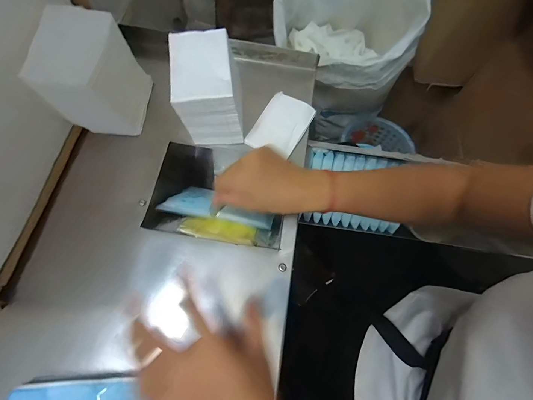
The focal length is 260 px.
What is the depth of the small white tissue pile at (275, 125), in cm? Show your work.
Endpoints: (289, 96), (254, 148)
Physical size ≈ 9.1 cm
Apparent size = √((289 - 254)² + (148 - 96)²) = 63 px
Distance from the camera = focal length · physical size / apparent size = 260 · 9.1 / 63 = 37.6 cm
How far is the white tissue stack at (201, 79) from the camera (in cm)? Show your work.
Endpoints: (201, 31), (208, 144)
Physical size ≈ 14.6 cm
Apparent size = √((208 - 201)² + (144 - 31)²) = 113 px
Distance from the camera = focal length · physical size / apparent size = 260 · 14.6 / 113 = 33.6 cm
